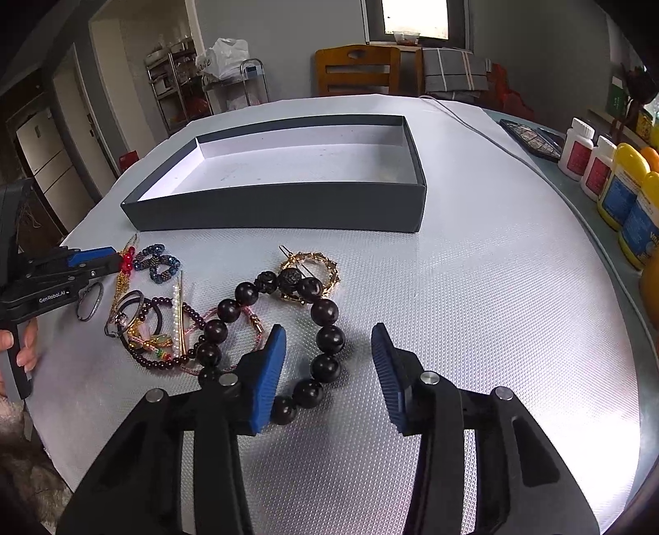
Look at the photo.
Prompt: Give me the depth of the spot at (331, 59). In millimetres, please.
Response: I'd estimate 907 mm.

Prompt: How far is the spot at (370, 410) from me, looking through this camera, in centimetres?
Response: Maybe 10.5 cm.

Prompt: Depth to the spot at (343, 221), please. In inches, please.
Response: I'd say 7.1 in.

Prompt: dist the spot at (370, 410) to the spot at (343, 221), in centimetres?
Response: That's roughly 12.5 cm.

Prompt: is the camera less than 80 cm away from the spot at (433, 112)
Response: Yes

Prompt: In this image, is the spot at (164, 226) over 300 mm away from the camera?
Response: No

